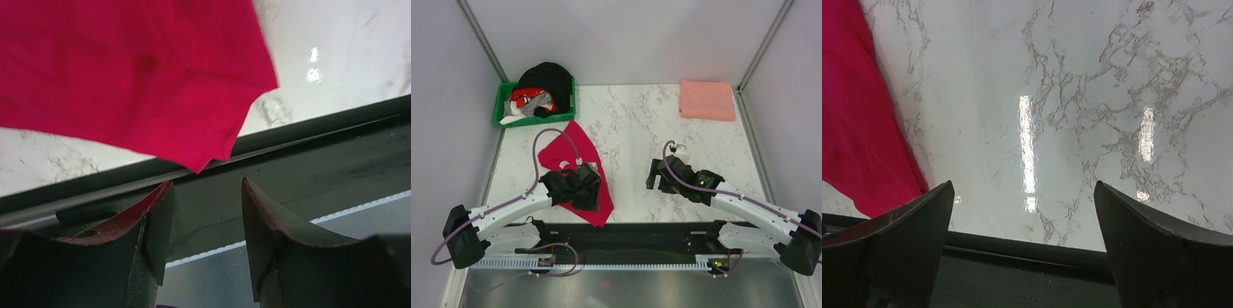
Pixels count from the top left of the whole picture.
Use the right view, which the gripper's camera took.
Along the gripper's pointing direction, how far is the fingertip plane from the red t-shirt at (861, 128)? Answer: 135 mm along the approach axis.
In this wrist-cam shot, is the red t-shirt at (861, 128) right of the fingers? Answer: no
